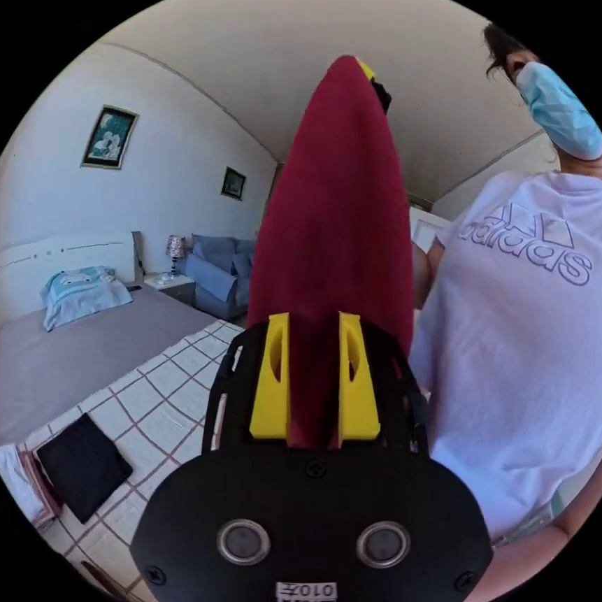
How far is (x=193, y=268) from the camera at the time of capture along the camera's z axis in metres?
2.888

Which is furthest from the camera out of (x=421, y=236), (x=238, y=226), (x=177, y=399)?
(x=238, y=226)

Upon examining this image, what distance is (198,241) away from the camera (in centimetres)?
309.1

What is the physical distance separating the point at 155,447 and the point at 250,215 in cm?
514.2

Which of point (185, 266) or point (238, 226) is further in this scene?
point (238, 226)

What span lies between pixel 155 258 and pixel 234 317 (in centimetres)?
159.2

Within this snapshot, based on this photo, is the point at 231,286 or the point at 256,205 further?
the point at 256,205

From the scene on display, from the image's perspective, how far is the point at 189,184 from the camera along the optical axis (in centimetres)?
266.6

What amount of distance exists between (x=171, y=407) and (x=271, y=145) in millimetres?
5387

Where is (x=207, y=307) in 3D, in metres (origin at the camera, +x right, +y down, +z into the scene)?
(-1.475, 0.082, 2.891)

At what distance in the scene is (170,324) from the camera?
151.9cm

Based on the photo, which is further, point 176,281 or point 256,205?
point 256,205

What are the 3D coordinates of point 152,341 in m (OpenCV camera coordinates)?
(-1.138, 0.286, 1.234)

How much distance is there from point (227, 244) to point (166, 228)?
1.423 m

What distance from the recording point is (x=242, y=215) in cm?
447.2

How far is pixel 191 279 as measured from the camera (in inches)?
115.47

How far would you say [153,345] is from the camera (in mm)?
1195

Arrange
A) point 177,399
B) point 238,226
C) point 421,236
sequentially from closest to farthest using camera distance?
1. point 177,399
2. point 421,236
3. point 238,226

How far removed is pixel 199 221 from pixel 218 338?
2727mm

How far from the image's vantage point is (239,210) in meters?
4.273

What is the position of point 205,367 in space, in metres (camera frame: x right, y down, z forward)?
(-0.640, 0.433, 1.175)

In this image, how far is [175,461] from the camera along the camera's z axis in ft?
1.776

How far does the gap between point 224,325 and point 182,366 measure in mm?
675
